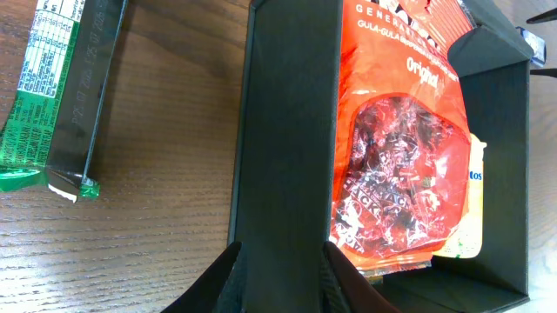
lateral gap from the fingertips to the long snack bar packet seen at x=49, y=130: left by 0.09 meters
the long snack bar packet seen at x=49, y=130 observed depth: 0.11 meters
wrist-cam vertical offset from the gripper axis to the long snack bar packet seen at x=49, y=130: up by 0.03 meters
